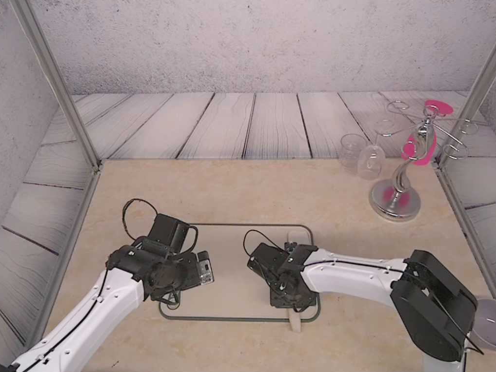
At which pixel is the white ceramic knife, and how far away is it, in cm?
(295, 319), 86.6 cm
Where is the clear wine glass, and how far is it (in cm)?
(370, 159), 103.7 cm
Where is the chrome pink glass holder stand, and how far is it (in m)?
(389, 200), 1.118 m
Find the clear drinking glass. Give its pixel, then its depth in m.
(349, 144), 1.219 m
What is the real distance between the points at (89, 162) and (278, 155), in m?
0.64
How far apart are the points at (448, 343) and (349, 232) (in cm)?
58.9
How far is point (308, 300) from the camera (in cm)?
80.9
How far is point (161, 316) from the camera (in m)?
0.89
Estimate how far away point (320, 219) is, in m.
1.08
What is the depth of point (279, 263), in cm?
72.8
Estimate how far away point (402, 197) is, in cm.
109.9
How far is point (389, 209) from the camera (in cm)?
113.4
